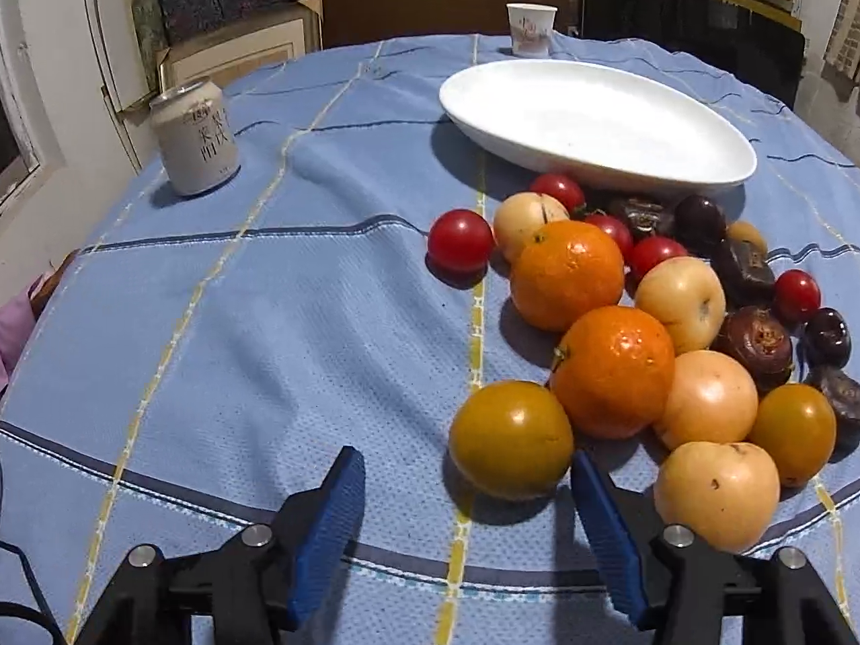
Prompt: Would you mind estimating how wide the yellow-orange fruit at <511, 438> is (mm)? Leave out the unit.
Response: 37

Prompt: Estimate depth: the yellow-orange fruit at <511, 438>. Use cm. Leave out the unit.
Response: 11.2

